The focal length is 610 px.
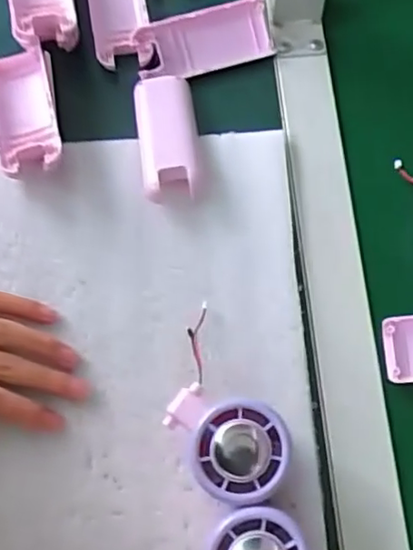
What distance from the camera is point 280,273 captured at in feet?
1.34

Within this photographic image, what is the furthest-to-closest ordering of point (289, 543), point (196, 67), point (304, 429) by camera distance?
1. point (196, 67)
2. point (304, 429)
3. point (289, 543)

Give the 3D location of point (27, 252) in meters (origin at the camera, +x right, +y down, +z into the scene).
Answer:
(-0.122, -0.016, 0.426)

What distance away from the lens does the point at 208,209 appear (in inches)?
16.75

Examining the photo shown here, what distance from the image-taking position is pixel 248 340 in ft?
1.31

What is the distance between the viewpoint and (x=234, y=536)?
31.3 centimetres

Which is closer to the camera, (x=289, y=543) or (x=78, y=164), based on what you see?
(x=289, y=543)

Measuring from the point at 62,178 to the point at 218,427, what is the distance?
22.6cm

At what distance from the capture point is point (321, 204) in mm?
466

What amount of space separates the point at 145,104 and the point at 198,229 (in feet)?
0.37

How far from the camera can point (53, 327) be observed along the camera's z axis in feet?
1.33

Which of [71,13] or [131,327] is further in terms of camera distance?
[71,13]

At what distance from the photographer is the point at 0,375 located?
384mm

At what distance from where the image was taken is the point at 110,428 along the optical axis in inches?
15.26

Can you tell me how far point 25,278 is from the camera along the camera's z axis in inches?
16.48

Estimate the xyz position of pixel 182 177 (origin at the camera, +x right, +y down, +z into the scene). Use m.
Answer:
(-0.016, -0.068, 0.424)

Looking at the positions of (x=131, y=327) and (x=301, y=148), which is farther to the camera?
(x=301, y=148)

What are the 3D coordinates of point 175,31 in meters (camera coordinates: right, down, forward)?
(-0.024, -0.190, 0.478)

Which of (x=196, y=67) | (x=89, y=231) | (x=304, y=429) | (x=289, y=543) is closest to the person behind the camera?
(x=289, y=543)

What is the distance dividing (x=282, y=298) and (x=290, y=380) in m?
0.06

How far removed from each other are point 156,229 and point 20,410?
0.14 metres

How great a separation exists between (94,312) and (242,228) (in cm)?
11.5

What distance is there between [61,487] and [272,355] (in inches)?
6.08
